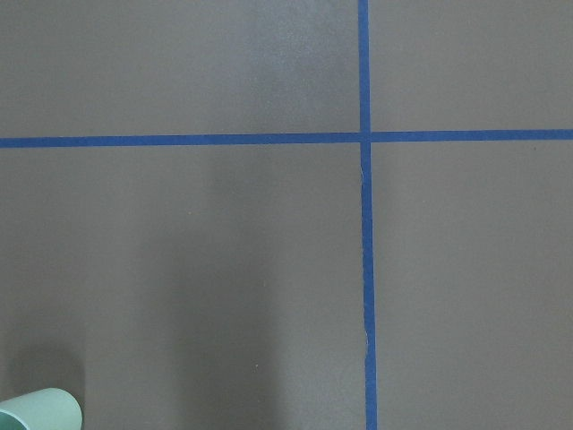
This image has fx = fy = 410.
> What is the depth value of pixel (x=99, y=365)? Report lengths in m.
Around 0.389 m.
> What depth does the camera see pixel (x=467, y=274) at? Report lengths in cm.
That's 38.9 cm.
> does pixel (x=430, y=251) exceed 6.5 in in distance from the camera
yes
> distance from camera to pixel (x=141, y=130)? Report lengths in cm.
Somewhere near 40.9 cm.
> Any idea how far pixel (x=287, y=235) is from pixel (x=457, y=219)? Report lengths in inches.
They're about 6.4 in apart.
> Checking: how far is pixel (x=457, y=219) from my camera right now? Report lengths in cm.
I'd say 39.4 cm.
